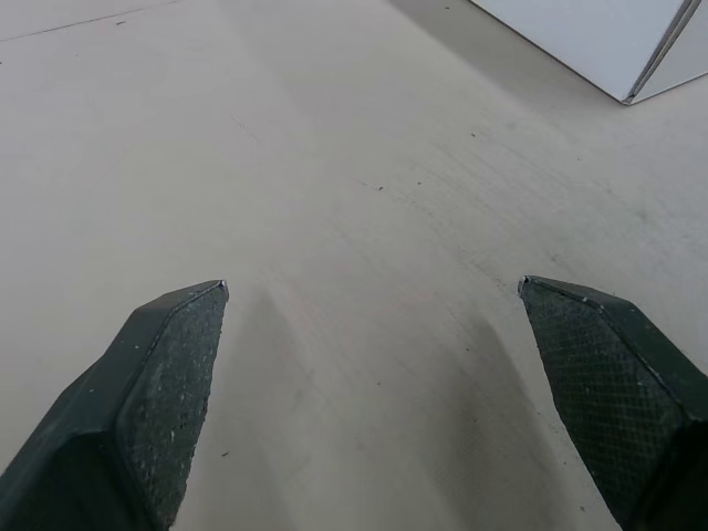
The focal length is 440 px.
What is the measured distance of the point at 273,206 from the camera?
134 millimetres

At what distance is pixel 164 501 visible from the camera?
6.5cm

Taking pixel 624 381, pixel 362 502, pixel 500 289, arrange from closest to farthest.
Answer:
pixel 624 381 < pixel 362 502 < pixel 500 289

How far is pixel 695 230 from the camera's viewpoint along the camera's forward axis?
0.425ft

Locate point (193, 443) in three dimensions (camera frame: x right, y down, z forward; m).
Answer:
(-0.031, 0.034, 0.081)

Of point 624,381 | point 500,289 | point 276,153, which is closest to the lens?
point 624,381

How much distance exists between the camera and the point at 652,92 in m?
0.163

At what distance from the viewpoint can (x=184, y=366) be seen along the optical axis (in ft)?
0.251

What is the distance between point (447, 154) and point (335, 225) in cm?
4.9

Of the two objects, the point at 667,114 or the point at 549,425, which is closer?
the point at 549,425

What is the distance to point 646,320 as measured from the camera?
71mm

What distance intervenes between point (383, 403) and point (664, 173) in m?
0.124

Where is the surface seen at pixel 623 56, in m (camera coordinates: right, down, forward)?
(0.097, -0.074, 0.154)

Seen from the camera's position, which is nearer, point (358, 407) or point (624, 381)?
point (624, 381)

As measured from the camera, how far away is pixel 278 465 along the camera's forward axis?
0.091 m

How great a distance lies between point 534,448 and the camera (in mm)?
92

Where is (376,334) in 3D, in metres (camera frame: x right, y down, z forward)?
(0.006, 0.018, 0.110)

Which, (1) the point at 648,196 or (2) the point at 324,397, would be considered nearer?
(2) the point at 324,397

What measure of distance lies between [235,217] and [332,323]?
47mm

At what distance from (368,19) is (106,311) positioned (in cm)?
16.9

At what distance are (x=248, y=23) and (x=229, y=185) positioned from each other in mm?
104

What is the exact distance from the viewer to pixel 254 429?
95mm

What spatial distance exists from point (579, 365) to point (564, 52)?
0.150 metres
